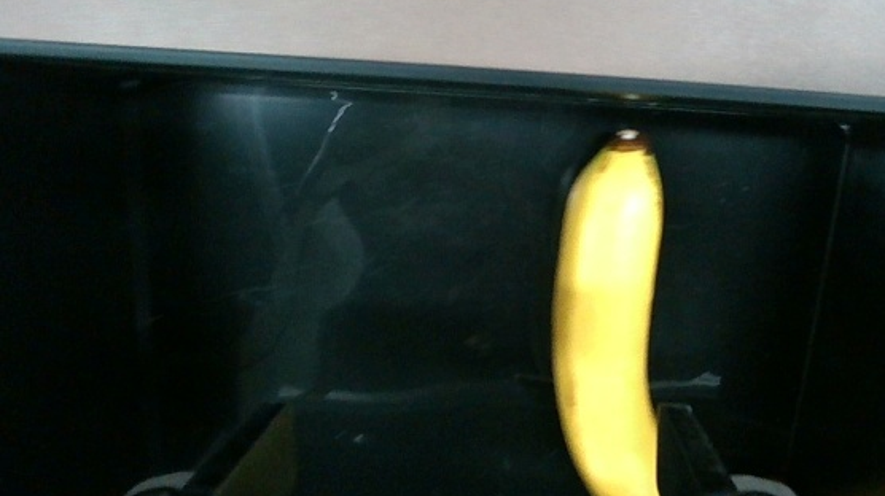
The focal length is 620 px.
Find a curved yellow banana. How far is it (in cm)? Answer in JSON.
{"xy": [610, 242], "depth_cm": 22.9}
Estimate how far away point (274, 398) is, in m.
0.280
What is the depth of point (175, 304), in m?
0.271
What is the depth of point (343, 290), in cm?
27.0
